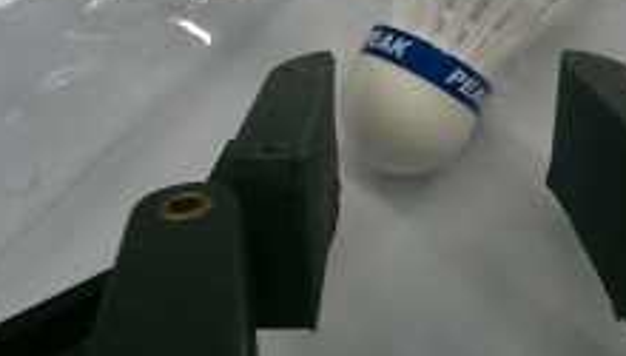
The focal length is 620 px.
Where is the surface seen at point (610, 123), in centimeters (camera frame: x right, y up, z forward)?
(3.9, 0.7, 7.7)

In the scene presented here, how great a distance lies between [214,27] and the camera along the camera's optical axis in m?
0.151

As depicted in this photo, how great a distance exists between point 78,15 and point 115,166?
0.047 metres

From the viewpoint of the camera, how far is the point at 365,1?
14.4 cm

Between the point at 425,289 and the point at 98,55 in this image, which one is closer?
the point at 425,289

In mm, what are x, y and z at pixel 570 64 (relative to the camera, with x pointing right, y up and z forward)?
(40, 18, 91)

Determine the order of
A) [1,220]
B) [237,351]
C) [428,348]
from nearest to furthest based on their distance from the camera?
[237,351] → [428,348] → [1,220]

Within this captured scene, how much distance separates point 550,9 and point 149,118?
0.091 meters

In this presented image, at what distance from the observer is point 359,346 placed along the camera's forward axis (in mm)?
114

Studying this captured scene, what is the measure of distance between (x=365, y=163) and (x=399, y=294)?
2.8cm

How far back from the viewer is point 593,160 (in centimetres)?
8.3

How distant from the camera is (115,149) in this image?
0.474 feet

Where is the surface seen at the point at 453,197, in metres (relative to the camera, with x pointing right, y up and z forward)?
(0.028, -0.004, 0.120)

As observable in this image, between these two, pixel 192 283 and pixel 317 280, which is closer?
pixel 192 283

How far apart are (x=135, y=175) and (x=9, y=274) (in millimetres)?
31

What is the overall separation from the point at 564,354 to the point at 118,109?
0.355 ft

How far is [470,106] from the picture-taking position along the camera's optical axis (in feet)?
0.325

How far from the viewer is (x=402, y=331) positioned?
11.3cm

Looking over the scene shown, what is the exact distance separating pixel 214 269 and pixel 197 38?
9.8 centimetres

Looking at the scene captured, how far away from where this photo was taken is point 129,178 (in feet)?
0.462

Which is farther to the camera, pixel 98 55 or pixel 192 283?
pixel 98 55

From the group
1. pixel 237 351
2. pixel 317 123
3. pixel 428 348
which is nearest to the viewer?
pixel 237 351

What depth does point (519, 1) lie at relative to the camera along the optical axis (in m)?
0.097
